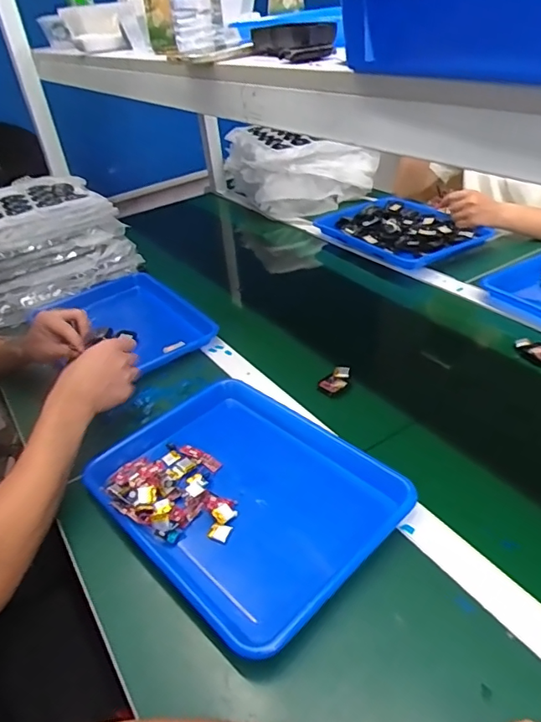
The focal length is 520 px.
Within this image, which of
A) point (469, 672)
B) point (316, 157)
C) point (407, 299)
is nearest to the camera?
point (469, 672)

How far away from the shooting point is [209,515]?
1.874 feet

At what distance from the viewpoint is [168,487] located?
1.987ft

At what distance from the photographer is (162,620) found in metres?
0.558

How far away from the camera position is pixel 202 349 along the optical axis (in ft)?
2.773

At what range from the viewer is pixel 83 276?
3.335ft

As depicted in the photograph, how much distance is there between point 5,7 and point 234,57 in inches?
27.71

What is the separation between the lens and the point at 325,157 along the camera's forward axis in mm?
1251

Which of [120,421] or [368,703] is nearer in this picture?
[368,703]

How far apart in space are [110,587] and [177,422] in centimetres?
22.6

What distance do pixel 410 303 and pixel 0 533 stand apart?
78.7 cm

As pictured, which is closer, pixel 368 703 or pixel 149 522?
pixel 368 703

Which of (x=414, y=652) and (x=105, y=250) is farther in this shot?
(x=105, y=250)

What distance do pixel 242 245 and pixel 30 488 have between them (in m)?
1.153

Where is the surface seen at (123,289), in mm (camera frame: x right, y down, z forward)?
(-292, -142, 1035)

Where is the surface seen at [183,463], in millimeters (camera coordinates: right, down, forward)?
(-107, 126, 640)

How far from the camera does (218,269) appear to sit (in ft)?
5.298

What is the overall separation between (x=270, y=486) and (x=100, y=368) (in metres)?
0.253

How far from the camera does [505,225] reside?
104.0cm

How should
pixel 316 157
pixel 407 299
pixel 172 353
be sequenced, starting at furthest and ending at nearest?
pixel 316 157 → pixel 407 299 → pixel 172 353

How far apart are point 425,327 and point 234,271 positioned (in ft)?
2.242

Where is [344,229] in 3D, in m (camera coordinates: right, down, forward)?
(0.155, -0.274, 1.090)

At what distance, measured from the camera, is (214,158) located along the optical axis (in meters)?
1.428
